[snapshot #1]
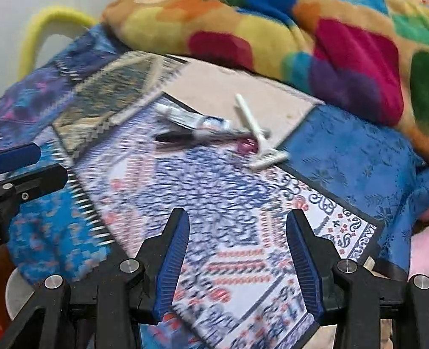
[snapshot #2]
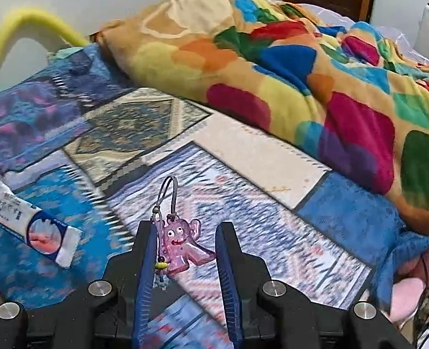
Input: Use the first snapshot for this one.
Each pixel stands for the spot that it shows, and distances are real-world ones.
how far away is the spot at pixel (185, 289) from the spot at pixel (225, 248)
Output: Roughly 2.0 inches.
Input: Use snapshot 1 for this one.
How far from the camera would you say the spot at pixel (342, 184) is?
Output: 9.2 inches.
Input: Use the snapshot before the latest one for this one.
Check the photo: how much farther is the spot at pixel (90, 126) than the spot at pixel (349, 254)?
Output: 6.5 inches more distance.
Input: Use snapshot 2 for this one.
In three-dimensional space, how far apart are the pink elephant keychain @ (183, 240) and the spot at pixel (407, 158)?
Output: The distance is about 18.1 inches.
